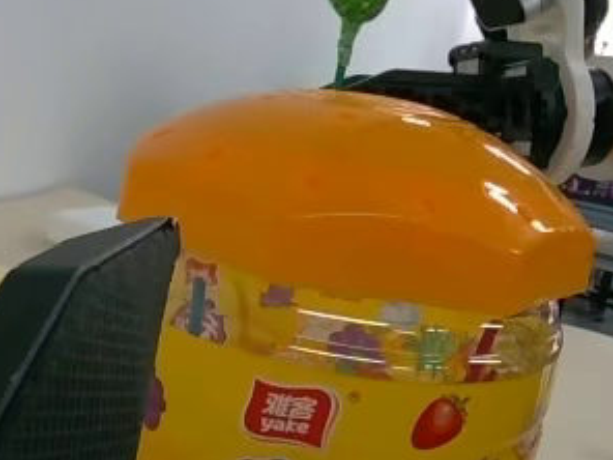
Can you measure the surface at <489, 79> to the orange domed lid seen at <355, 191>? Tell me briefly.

About 191 millimeters, straight-line.

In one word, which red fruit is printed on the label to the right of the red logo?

Strawberry

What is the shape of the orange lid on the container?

Domed, with faceted edges

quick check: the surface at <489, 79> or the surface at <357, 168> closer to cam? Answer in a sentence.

It looks like the surface at <357, 168> is nearer.

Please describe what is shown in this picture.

A clear plastic container with a yellow label and an orange lid stands in front of a robot arm, with a dark gripper finger visible at the left edge.

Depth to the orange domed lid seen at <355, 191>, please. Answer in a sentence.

Its depth is about 158 millimeters.

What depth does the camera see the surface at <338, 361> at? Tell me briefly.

Maybe 159 millimeters.

